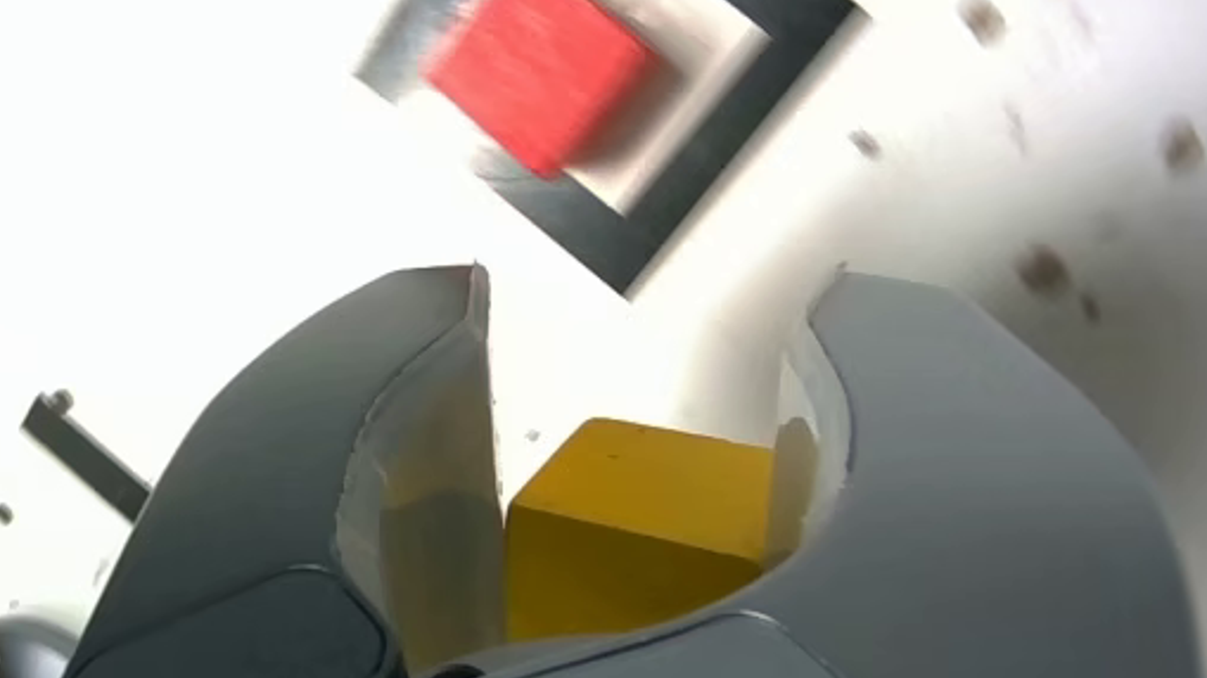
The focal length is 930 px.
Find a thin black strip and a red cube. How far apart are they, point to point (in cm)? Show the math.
Thin black strip: at (58, 435), depth: about 35.0 cm
Red cube: at (537, 62), depth: about 22.0 cm
Gap across the image: about 20.1 cm
Depth gap = 35.0 - 22.0 = 13.0 cm
Total distance = sqrt(gap across the image^2 + depth gap^2) = sqrt(20.1^2 + 13.0^2) = 23.9 cm
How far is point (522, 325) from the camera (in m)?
0.28
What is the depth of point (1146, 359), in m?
0.23
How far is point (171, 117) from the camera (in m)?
0.30
